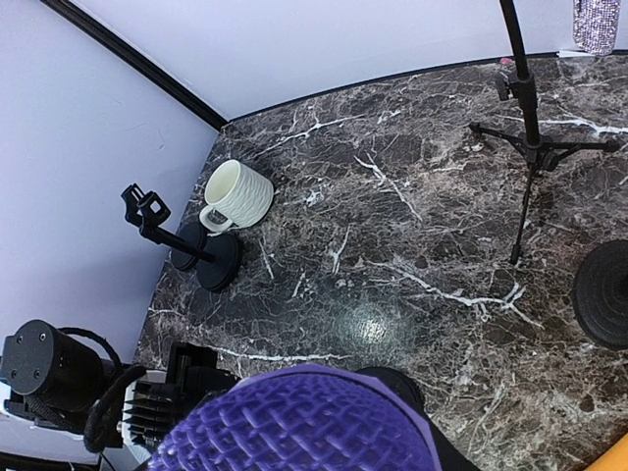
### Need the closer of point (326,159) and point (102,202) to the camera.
Point (326,159).

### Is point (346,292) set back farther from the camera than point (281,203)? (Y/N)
N.

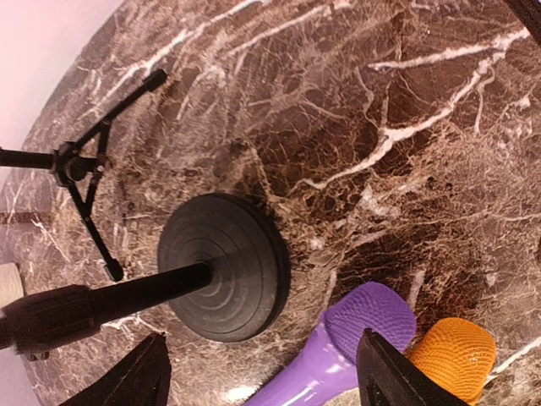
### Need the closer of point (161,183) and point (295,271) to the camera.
Point (295,271).

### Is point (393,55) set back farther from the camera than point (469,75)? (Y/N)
Y.

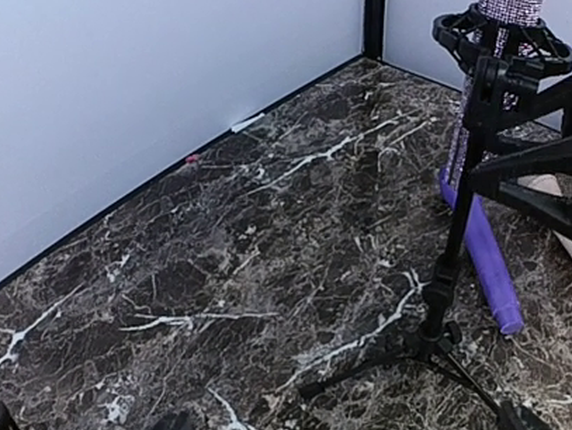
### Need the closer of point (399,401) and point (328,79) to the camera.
Point (399,401).

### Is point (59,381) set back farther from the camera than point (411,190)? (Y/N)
N.

